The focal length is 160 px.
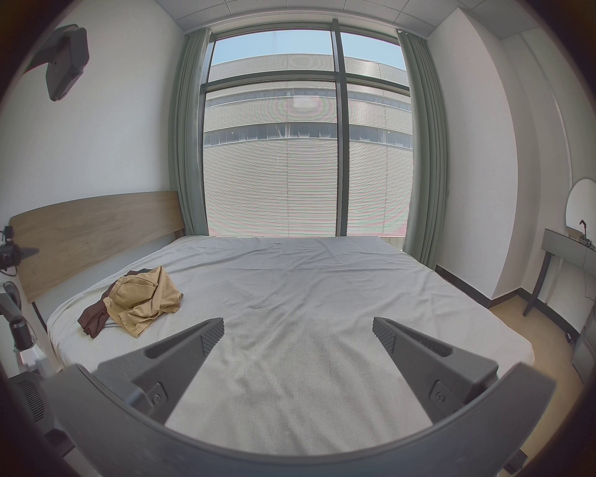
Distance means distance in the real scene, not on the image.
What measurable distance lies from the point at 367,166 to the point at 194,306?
166.6cm

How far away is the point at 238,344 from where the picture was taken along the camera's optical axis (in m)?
0.384

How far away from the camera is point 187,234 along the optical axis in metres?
1.462

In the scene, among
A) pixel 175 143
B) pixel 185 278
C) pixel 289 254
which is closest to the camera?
pixel 185 278

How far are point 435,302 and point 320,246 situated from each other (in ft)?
2.740

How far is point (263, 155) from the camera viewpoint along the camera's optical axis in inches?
56.76

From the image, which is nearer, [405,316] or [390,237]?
[405,316]

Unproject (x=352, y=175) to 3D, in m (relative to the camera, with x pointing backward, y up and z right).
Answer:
(-1.404, 0.594, 0.515)

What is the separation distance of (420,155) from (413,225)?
68.0 cm

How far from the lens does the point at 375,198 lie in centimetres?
145.4

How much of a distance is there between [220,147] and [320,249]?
1.412 meters

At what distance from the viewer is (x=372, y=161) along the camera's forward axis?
1.375 meters

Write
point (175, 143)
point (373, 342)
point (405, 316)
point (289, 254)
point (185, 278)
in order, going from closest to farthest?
1. point (373, 342)
2. point (405, 316)
3. point (185, 278)
4. point (289, 254)
5. point (175, 143)

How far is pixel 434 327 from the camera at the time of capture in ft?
1.205

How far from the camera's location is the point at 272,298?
23.36 inches

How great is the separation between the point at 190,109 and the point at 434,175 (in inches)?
95.68

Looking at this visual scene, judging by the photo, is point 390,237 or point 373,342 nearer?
point 373,342

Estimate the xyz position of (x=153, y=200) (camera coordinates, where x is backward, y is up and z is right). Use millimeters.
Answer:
(-1057, 323, -1218)

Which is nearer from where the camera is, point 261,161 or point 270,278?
point 270,278

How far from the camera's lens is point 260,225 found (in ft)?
5.230

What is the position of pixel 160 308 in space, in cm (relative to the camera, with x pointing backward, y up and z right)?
(-44.7, -25.7, -50.2)

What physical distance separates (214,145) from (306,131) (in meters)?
0.946

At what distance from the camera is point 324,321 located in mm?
467
